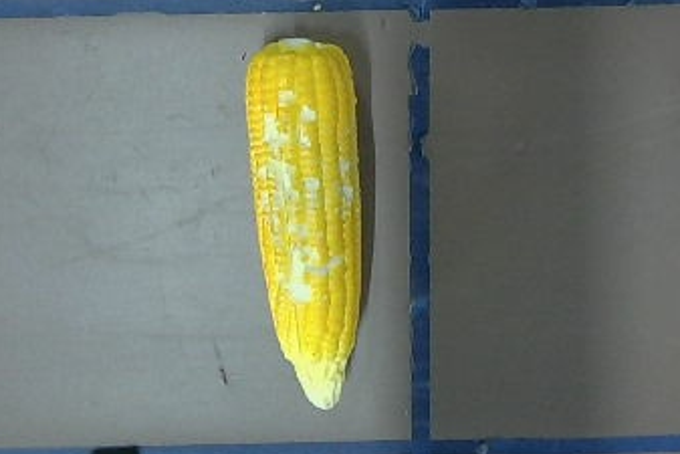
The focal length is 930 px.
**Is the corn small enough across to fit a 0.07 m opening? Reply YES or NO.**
YES

